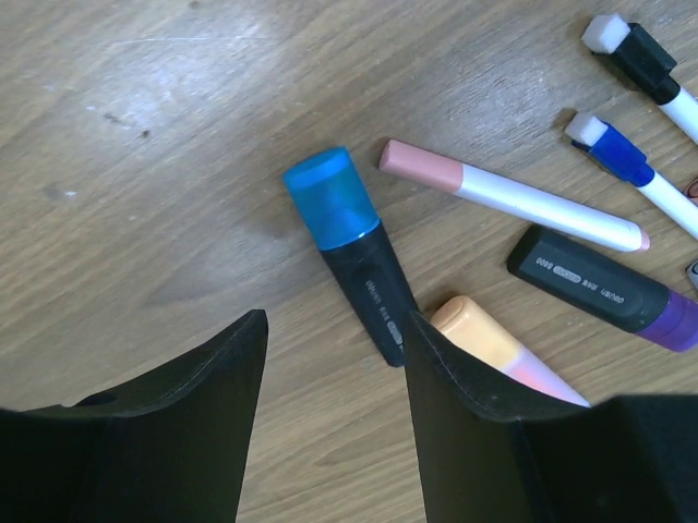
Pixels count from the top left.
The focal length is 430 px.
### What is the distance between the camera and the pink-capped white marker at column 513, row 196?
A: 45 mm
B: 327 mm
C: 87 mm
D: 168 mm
D: 168 mm

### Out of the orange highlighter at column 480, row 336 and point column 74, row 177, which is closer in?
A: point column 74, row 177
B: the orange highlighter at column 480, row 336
A: point column 74, row 177

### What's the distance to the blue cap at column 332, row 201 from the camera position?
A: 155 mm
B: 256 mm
A: 155 mm

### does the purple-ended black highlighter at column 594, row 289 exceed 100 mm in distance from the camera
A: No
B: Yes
B: Yes

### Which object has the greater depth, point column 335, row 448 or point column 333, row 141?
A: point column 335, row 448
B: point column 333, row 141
A: point column 335, row 448

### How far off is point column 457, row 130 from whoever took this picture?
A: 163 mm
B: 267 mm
A: 163 mm

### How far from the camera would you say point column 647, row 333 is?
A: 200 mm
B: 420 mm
A: 200 mm

